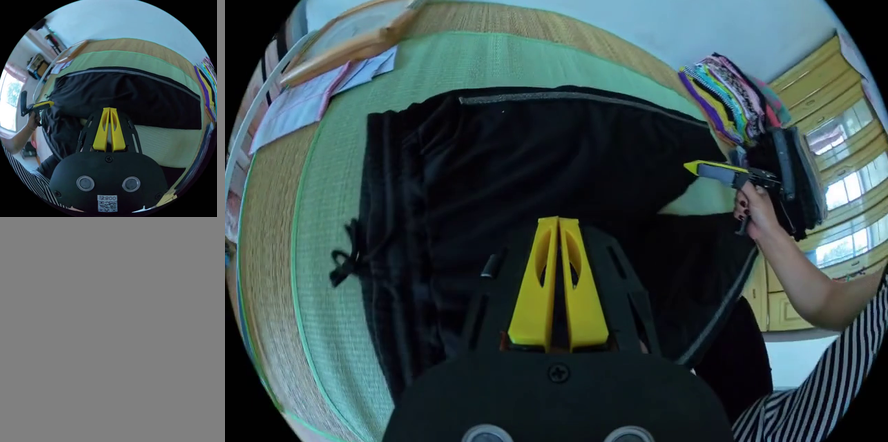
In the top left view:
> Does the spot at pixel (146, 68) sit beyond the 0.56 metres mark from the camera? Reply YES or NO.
NO
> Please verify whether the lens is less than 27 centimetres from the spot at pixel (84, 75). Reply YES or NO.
NO
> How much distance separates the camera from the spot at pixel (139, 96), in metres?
0.245 metres
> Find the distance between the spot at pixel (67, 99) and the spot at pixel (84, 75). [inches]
7.4 inches
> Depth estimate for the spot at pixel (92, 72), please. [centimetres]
34.4 centimetres
